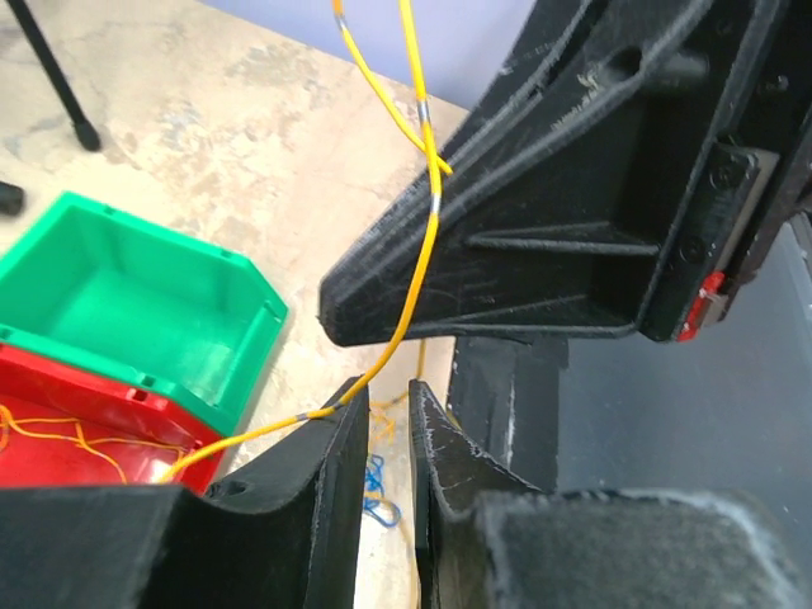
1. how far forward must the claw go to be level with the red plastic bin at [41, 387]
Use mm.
92 mm
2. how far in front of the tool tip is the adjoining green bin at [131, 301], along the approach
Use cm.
19.8 cm
